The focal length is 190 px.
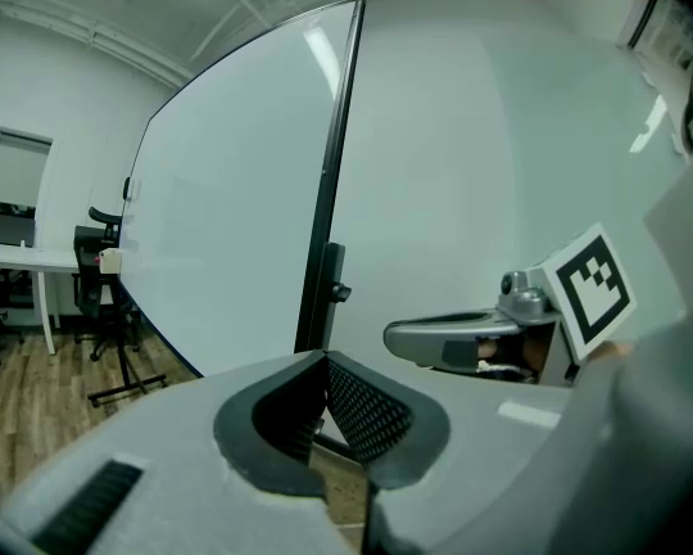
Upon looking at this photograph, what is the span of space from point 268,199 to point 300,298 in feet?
0.49

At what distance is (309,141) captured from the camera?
0.745 feet

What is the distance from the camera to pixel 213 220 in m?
0.30

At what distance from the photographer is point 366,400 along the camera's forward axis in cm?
7.6

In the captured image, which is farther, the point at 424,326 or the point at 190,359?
the point at 190,359

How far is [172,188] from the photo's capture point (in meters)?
0.36

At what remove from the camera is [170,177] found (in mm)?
367

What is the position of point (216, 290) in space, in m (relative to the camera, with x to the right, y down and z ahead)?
(-0.228, 0.028, 0.298)

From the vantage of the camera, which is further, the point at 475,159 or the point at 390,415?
the point at 475,159

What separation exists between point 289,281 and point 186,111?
2.241 feet

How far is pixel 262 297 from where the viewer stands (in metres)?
0.26

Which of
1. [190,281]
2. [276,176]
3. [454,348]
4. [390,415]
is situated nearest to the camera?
[390,415]

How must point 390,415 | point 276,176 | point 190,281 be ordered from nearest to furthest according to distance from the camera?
point 390,415
point 276,176
point 190,281

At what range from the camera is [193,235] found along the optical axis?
12.63 inches

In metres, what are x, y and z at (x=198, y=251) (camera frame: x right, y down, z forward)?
(-0.289, -0.047, 0.314)

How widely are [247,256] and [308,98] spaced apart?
269 mm

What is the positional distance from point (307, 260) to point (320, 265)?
0.02 m

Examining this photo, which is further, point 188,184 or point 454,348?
point 188,184

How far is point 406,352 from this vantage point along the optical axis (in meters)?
0.16

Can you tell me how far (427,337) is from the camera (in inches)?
5.75

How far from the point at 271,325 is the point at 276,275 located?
0.236 ft

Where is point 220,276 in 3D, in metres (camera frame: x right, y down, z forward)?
(-0.216, 0.002, 0.293)

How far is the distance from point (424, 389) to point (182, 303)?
47.3 cm
